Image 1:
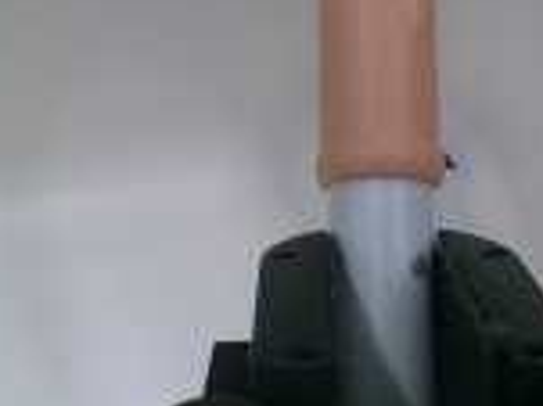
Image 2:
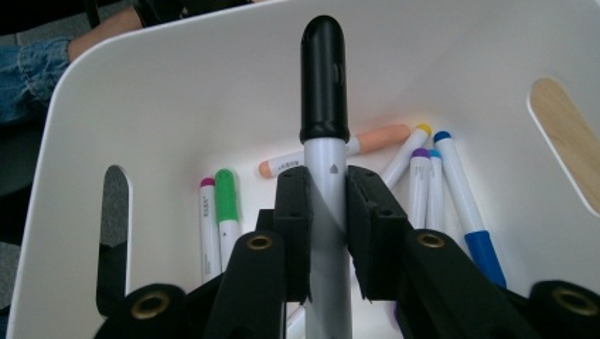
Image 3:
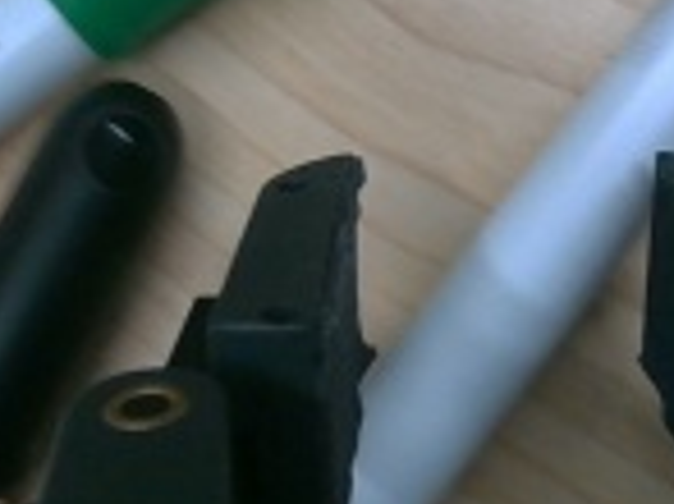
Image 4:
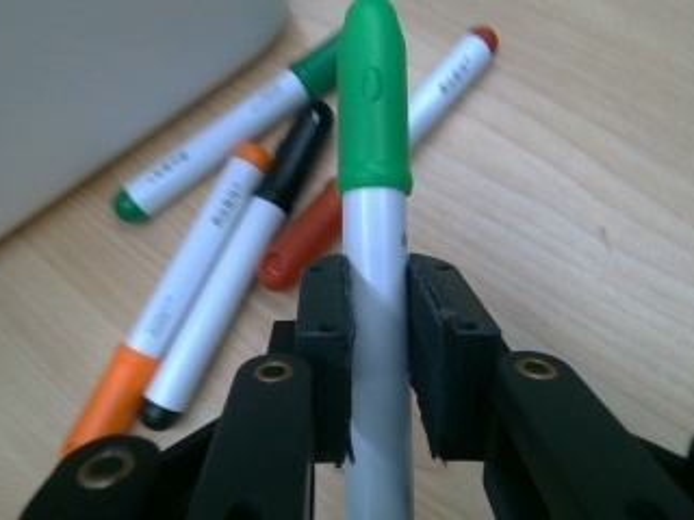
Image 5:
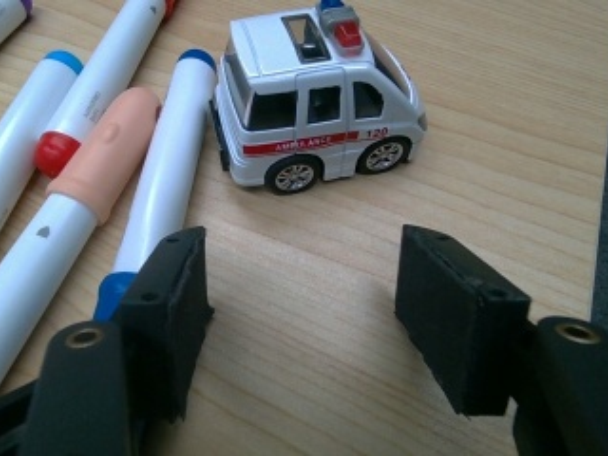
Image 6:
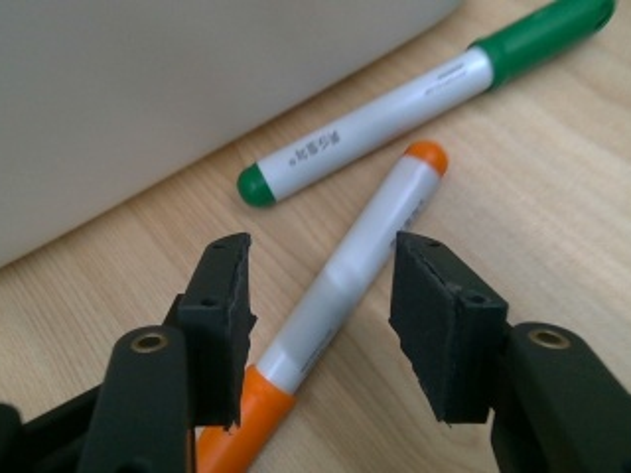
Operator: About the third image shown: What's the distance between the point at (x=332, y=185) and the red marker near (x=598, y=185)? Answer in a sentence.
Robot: As the crow flies, the point at (x=332, y=185) to the red marker near (x=598, y=185) is 1.4in.
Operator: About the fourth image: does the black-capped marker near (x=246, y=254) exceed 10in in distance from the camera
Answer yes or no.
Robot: No.
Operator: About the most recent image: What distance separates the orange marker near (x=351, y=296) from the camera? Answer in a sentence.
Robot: Looking through the camera, the orange marker near (x=351, y=296) is about 5.0in away.
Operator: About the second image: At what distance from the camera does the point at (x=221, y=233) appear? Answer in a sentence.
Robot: The point at (x=221, y=233) appears at a camera distance of 9.5in.
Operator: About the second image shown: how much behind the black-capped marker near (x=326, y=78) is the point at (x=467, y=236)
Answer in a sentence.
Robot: How much farther the point at (x=467, y=236) is than the black-capped marker near (x=326, y=78) from the camera: 4.8in.
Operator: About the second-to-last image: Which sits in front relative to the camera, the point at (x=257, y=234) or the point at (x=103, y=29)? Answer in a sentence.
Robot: When the point at (x=257, y=234) and the point at (x=103, y=29) are compared by distance to the camera, the closer is the point at (x=257, y=234).
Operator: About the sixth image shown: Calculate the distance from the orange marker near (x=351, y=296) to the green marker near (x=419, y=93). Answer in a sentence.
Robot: The actual distance between the orange marker near (x=351, y=296) and the green marker near (x=419, y=93) is close to 2.7in.
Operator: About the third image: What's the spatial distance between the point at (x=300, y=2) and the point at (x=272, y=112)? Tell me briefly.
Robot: Straight-line distance, the point at (x=300, y=2) to the point at (x=272, y=112): 0.6in.
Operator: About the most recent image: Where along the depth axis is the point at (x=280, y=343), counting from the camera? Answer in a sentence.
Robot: The z-distance from the camera to the point at (x=280, y=343) is 4.8in.
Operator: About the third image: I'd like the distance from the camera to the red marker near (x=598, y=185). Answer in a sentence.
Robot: As far as I can tell, the red marker near (x=598, y=185) is 4.3in from the camera.
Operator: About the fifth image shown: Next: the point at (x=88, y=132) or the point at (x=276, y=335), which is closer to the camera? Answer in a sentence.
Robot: For the point at (x=88, y=132) versus the point at (x=276, y=335), closer to the camera is the point at (x=276, y=335).
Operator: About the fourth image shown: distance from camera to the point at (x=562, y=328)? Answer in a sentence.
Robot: From the lens, the point at (x=562, y=328) is about 6.6in away.
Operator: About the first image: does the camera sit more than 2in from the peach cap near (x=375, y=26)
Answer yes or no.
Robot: Yes.
